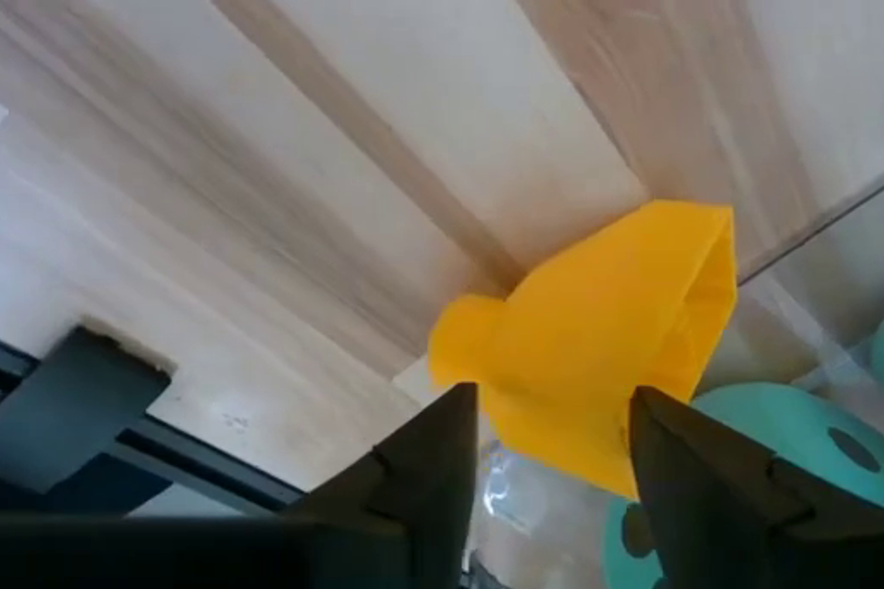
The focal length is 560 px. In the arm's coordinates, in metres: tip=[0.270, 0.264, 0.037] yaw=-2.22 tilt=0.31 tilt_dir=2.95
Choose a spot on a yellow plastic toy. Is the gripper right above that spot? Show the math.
Yellow plastic toy: at (593, 335)
Where the gripper would land: (545, 369)
Gap right in the image ≈ 0.011 m
Gap up in the image ≈ 0.004 m
Image right, in the arm's axes = (cos(yaw), sin(yaw)) = (cos(-2.22), sin(-2.22)) = (-0.605, -0.797)
Image up, in the arm's axes = (-sin(yaw), cos(yaw)) = (0.797, -0.605)
Move = gap right × image right + gap up × image up = 0.011 × (-0.605, -0.797) + 0.004 × (0.797, -0.605) = (-0.003, -0.011) m
Target = tip + move = (0.270, 0.264) + (-0.003, -0.011) = (0.267, 0.253) m
Length of the move = √((-0.003)² + (-0.011)²) = 0.011 m
Lined up (within 0.02 m)? 0.011 < 0.02, so yes
